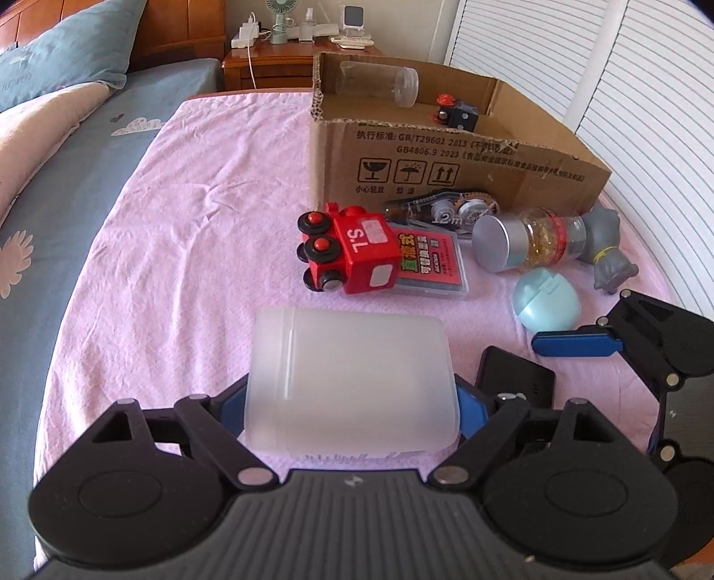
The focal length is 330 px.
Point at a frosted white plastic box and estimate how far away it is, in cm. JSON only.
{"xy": [350, 379], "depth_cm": 11.8}
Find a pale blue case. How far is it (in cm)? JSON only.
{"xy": [547, 301], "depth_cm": 18.4}
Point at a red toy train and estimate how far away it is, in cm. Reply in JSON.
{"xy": [350, 252], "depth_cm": 16.6}
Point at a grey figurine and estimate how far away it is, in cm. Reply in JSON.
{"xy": [609, 250], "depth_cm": 20.7}
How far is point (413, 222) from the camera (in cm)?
22.5
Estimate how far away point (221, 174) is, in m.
0.256
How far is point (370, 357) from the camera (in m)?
0.123
